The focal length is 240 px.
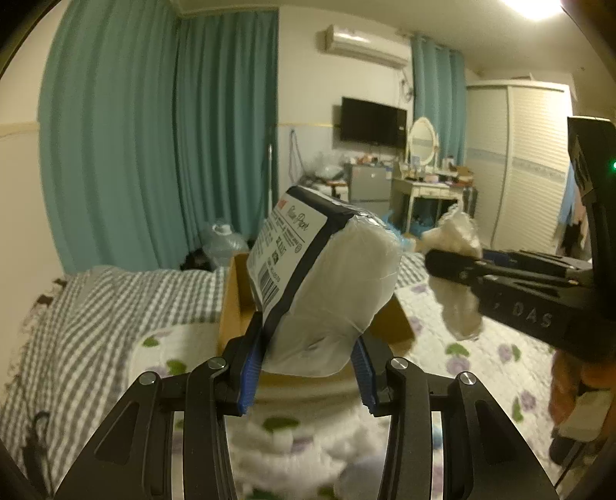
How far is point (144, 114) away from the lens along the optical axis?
3.342ft

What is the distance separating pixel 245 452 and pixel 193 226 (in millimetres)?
2134

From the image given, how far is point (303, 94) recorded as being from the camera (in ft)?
5.75

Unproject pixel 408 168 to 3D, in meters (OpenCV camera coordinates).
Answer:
(1.022, -0.886, 2.068)

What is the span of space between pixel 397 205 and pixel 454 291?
7.555 feet

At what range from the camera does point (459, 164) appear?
2290 millimetres

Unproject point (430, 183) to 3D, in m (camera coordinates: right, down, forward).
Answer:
(1.214, -0.723, 1.987)

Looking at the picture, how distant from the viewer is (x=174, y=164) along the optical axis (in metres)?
1.71

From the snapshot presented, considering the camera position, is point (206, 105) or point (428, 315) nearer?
point (428, 315)

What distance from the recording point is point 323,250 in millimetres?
87

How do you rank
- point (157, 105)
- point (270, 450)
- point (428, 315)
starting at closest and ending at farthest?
1. point (270, 450)
2. point (428, 315)
3. point (157, 105)

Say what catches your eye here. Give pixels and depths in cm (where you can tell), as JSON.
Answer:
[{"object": "wrapped tissue pack", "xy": [323, 284], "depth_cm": 8.8}, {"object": "open cardboard box", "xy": [235, 303]}, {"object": "grey checked blanket", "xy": [96, 315]}]

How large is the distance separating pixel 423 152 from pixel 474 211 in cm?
90.9

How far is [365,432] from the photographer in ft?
0.76

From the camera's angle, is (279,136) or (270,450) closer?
(270,450)

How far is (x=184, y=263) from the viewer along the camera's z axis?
1847mm

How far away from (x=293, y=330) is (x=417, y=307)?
0.40m

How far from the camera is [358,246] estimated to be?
86 millimetres
